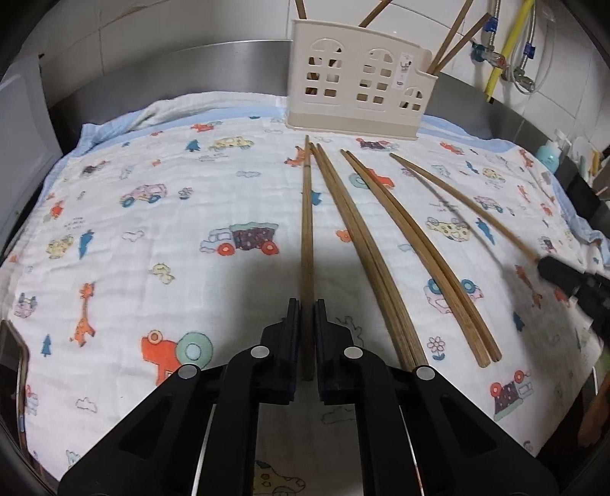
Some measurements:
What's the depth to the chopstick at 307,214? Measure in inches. About 6.9 in
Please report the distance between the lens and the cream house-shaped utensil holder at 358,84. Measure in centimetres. About 22.4 cm
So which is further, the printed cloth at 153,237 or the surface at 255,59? The surface at 255,59
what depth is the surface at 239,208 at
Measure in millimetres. About 174 mm
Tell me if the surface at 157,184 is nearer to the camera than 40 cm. Yep
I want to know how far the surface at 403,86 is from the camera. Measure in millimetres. About 227 mm
